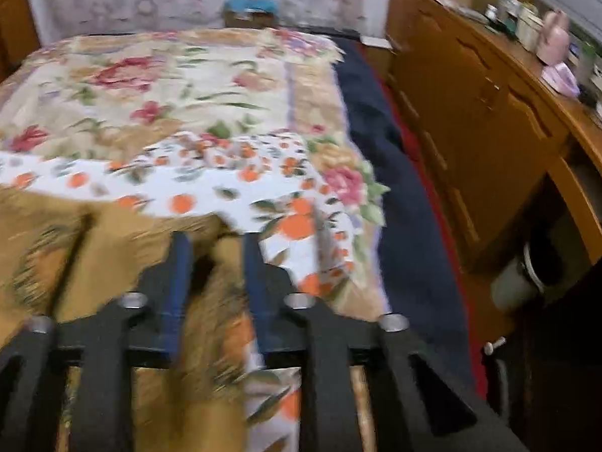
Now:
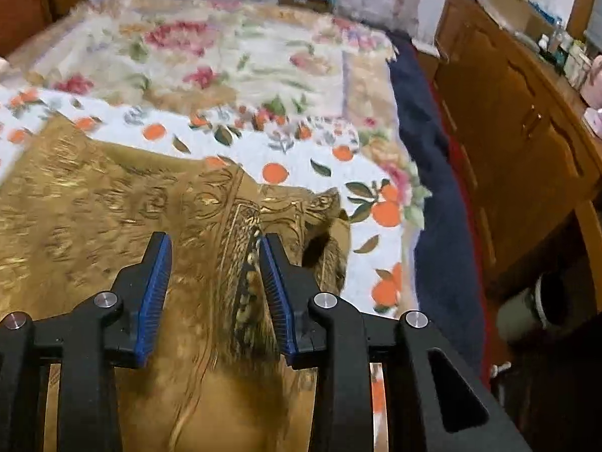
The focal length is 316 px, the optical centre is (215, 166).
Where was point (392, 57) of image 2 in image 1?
[338, 60]
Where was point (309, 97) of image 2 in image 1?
[253, 115]
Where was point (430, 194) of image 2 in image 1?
[387, 189]
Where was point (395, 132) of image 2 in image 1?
[345, 134]
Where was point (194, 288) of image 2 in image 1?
hidden
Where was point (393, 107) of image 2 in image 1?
[341, 109]
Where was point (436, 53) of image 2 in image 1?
[388, 45]
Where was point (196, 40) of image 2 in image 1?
[141, 75]
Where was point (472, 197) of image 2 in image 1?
[444, 180]
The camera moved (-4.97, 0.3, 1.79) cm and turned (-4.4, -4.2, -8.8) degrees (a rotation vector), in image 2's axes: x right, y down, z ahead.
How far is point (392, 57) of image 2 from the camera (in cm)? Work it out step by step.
Match in image 1: (338, 60)
Lens distortion: too large to triangulate
Estimated depth ≈ 86.5 cm
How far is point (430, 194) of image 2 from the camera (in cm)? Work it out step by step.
Match in image 1: (387, 189)
Lens distortion: too large to triangulate
Estimated depth ≈ 49.0 cm
